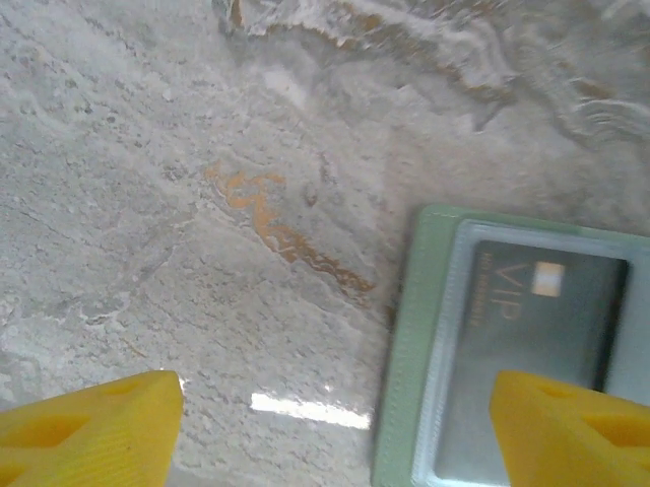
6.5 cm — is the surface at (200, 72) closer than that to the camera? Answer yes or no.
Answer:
No
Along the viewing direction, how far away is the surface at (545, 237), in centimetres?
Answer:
13.4 cm
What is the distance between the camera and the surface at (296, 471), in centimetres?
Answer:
14.8 cm
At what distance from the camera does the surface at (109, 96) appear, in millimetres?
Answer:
135 mm
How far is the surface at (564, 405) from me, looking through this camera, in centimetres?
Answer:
7.1 cm
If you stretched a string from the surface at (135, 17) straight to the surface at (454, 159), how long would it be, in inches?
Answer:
4.7 in
